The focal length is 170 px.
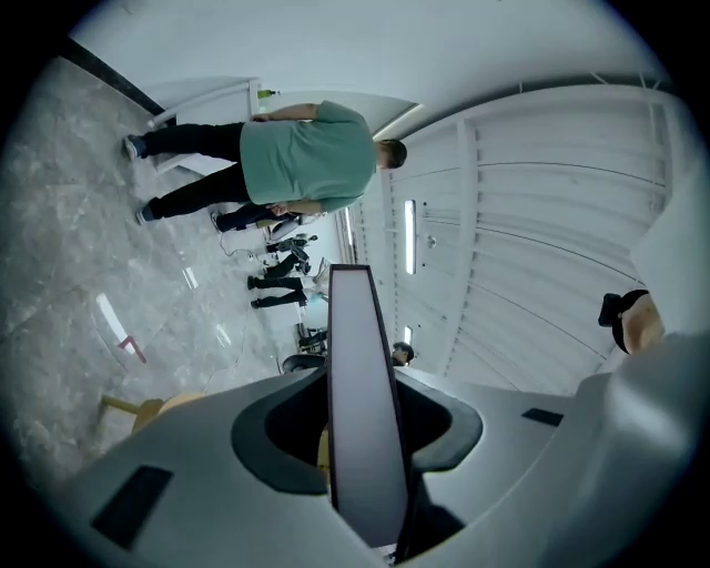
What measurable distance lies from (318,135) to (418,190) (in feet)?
7.84

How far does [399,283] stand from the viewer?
398.5cm

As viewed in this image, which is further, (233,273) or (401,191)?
(401,191)

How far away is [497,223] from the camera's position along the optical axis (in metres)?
1.50

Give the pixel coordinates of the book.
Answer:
(357, 378)

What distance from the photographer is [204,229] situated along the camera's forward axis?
1.33 metres

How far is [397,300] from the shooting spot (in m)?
4.34

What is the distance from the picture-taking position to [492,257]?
5.537 feet

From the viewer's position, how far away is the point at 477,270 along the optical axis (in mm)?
1926

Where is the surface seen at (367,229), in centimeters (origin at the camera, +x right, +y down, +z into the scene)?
(41.9, -169.6, 483.7)

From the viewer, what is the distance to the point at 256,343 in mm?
2110

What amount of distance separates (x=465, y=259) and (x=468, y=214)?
568mm

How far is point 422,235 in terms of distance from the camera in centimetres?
280.3

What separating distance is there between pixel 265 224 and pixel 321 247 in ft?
8.01

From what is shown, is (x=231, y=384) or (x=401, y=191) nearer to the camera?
(x=231, y=384)

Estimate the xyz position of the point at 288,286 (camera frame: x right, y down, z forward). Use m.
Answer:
(-1.007, 0.013, 2.518)

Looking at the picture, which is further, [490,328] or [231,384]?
[490,328]

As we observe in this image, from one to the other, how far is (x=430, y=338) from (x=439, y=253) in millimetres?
1872
